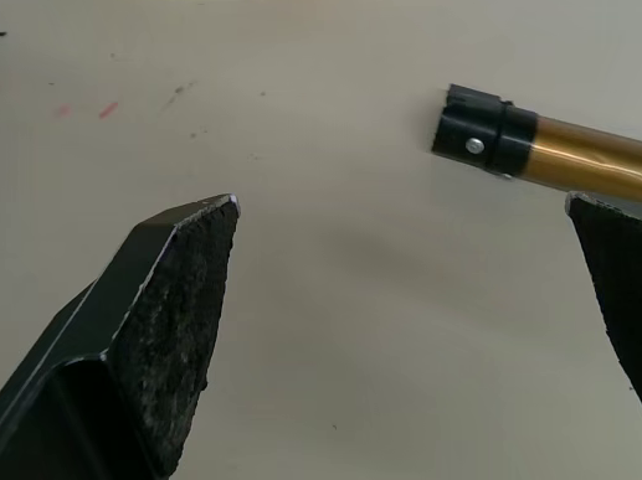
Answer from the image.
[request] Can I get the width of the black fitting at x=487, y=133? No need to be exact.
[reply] Width-wise, the black fitting at x=487, y=133 comes in at 4 cm.
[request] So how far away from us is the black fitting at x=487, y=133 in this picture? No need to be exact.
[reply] From the viewpoint of this photo, the black fitting at x=487, y=133 is 20 cm away.
